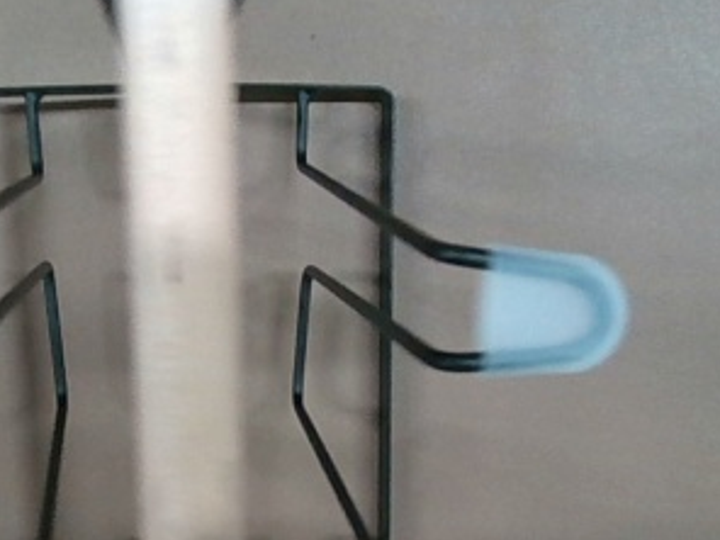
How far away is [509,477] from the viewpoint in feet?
1.007

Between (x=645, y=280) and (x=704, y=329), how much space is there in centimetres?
2.5

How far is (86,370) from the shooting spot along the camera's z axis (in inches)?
11.51

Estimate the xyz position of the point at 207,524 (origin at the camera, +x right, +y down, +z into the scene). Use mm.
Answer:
(-21, 34, 124)

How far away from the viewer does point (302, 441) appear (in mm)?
300

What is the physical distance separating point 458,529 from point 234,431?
0.649ft

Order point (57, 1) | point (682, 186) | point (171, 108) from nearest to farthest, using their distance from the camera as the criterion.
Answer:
1. point (171, 108)
2. point (57, 1)
3. point (682, 186)

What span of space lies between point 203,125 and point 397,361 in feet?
0.610

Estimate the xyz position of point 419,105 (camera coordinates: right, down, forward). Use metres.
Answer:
(0.017, -0.048, 0.293)

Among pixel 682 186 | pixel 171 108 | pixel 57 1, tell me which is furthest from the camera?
pixel 682 186

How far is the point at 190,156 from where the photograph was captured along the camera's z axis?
123mm

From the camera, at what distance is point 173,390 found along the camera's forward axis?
12.3cm

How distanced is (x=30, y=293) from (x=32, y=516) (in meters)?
0.074

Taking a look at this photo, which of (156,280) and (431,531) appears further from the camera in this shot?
(431,531)

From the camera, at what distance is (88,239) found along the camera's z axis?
0.946 feet

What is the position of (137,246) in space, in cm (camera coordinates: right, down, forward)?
(-3.0, -0.3, 12.4)

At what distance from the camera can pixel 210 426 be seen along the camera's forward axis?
12.4 centimetres

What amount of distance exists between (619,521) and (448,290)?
9.6cm

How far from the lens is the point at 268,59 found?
288mm

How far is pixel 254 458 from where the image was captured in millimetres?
300

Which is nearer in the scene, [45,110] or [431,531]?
[45,110]

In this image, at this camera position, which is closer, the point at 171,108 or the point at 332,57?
the point at 171,108

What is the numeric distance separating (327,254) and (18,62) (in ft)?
0.358
